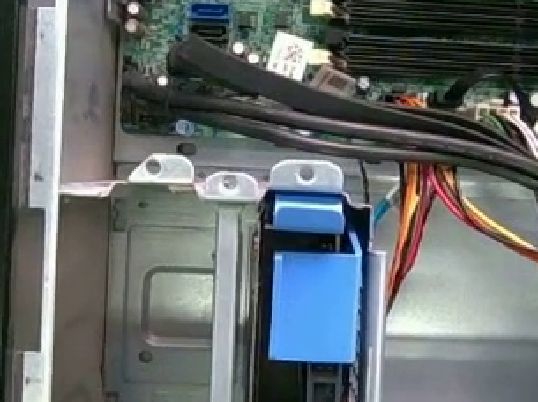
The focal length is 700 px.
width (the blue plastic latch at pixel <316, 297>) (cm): 2
